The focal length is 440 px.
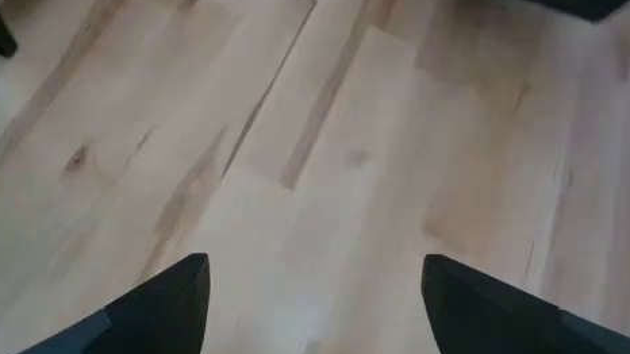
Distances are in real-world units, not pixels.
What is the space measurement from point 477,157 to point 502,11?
150 millimetres

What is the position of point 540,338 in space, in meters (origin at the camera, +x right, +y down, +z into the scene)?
(0.034, 0.024, 0.068)

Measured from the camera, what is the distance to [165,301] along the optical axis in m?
0.074

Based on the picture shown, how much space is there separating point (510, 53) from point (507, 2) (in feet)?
0.182

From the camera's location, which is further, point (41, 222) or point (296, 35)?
point (296, 35)

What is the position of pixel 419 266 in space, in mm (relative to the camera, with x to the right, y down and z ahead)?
(69, 60, 297)

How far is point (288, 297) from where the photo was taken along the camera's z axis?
270 millimetres

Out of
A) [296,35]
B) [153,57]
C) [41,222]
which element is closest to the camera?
[41,222]

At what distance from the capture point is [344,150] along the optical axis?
12.35 inches

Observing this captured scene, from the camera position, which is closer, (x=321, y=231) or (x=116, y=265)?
(x=116, y=265)

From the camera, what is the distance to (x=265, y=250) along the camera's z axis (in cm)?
27.6

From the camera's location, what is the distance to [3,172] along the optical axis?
25.4 cm

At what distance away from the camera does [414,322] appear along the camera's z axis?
0.284 m

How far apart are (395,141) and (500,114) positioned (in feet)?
0.317

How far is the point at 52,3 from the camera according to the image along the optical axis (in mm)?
299

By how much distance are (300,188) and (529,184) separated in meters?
0.176

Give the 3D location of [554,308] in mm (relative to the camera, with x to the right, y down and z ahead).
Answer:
(41, 23, 78)

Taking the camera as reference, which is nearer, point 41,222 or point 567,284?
point 41,222

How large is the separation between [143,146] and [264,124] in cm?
8.2

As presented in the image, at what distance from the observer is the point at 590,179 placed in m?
0.358

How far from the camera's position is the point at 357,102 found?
0.331m

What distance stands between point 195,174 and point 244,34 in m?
0.118

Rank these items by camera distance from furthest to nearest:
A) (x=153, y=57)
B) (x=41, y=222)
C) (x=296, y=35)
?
(x=296, y=35), (x=153, y=57), (x=41, y=222)
